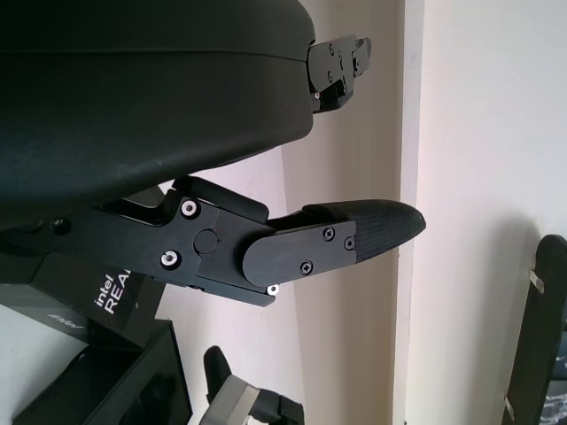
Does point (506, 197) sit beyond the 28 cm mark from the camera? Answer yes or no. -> yes
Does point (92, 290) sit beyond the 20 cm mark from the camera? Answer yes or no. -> no
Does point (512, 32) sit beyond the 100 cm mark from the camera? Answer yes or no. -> no
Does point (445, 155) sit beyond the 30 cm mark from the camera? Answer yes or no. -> yes
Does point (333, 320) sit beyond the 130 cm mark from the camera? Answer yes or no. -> no
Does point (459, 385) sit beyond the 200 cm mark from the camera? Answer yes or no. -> no
